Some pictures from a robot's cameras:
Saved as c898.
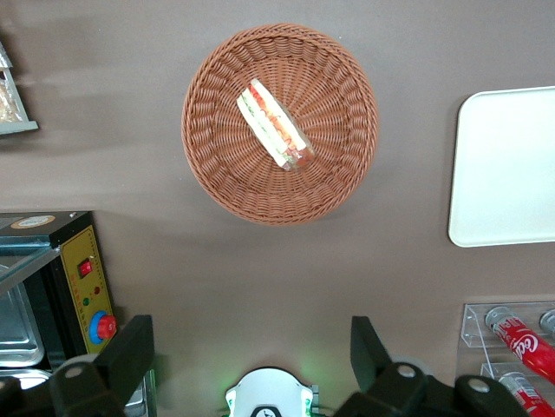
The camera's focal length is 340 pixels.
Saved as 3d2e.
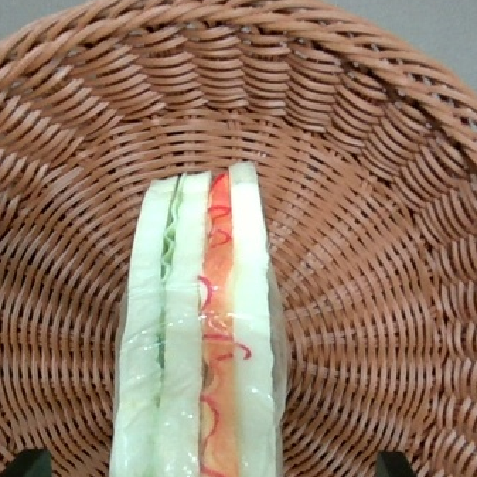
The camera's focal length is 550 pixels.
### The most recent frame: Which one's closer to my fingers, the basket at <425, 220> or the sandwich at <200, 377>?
sandwich

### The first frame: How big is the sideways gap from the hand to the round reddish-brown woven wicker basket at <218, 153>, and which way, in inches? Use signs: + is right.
-3.5

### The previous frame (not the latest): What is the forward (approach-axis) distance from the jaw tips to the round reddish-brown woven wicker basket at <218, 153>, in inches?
16.3

